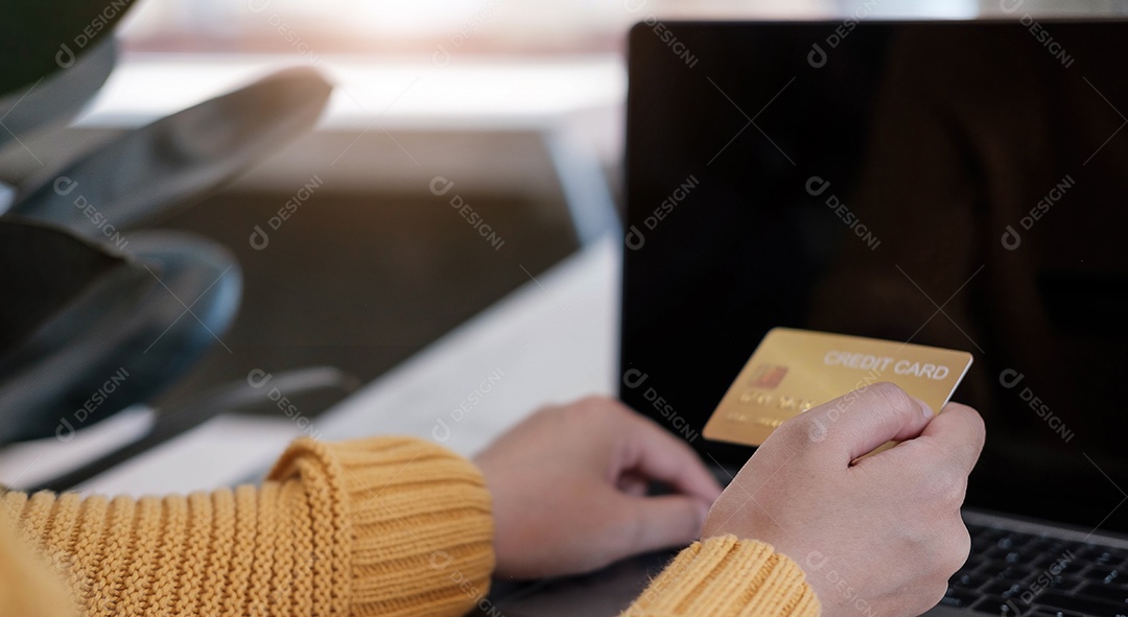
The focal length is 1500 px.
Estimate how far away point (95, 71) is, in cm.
61.7
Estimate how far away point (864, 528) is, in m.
0.458
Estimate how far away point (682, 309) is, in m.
0.633
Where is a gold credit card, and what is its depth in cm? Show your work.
Position in the image: (826, 378)
Edge pixels: (722, 398), (968, 353)
Span in pixels = sqrt((968 - 722)^2 + (398 - 353)^2) = 250 px
Real span: about 8.9 cm
Distance from the camera = focal length * real span / span in pixels = 1500 * 8.9 / 250 = 53.4 cm
